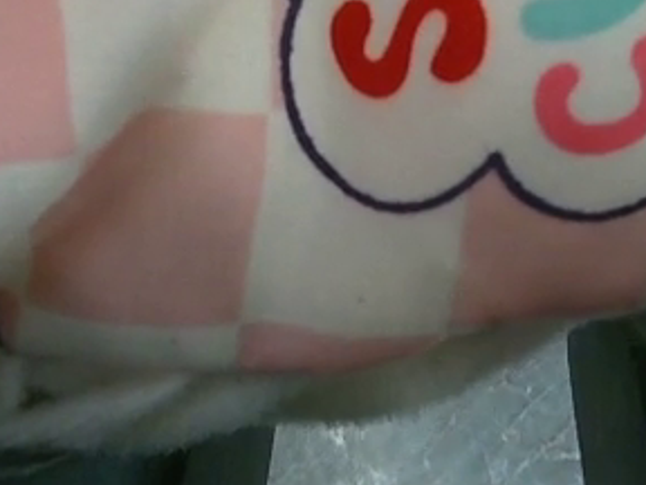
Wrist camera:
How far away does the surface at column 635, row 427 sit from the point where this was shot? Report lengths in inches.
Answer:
3.8 in from the camera.
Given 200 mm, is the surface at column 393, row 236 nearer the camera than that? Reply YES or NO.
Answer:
YES
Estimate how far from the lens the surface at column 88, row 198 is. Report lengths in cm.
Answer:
Depth: 6.5 cm.
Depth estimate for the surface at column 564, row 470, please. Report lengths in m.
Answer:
I'd say 0.214 m.
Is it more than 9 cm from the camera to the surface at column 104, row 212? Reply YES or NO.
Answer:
NO
